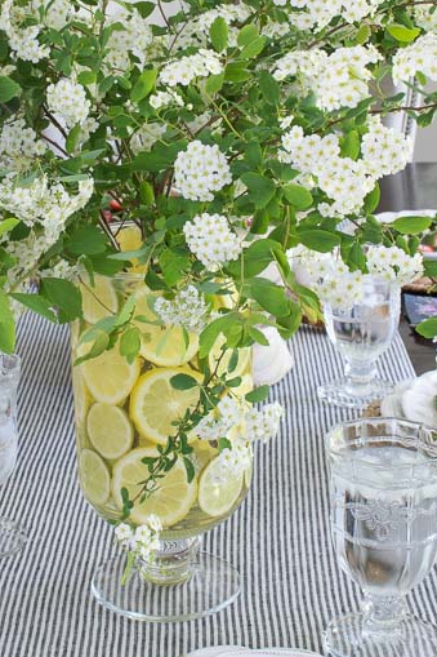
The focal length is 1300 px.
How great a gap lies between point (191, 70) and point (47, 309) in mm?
185

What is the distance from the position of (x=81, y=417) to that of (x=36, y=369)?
20.7 inches

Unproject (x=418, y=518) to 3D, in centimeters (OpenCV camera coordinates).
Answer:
(15, 14, 100)

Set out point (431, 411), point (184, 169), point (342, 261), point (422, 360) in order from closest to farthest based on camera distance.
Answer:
point (184, 169), point (342, 261), point (431, 411), point (422, 360)

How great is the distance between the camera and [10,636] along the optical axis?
1.04 metres

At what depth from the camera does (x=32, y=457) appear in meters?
1.36

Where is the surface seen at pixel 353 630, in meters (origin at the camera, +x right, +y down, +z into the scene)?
(0.11, 0.24, 1.05)

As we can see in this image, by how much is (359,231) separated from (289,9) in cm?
17

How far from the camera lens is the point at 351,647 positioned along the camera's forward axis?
3.35 ft

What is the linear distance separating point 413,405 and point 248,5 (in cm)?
55

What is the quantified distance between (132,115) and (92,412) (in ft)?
0.93

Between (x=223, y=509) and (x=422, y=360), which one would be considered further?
(x=422, y=360)

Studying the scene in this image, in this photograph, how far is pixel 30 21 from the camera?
3.06 feet

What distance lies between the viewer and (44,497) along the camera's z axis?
50.1 inches

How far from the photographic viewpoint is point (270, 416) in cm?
100

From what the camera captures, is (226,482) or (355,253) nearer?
(355,253)

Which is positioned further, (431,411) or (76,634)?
(431,411)

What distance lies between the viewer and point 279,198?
85 centimetres

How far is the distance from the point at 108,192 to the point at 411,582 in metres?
0.38

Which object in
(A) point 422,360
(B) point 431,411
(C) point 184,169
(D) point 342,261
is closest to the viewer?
(C) point 184,169

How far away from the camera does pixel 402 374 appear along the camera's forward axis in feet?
5.21

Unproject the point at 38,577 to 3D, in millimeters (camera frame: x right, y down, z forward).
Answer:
(-156, 214, 1127)

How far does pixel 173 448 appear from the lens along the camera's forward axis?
0.97 metres
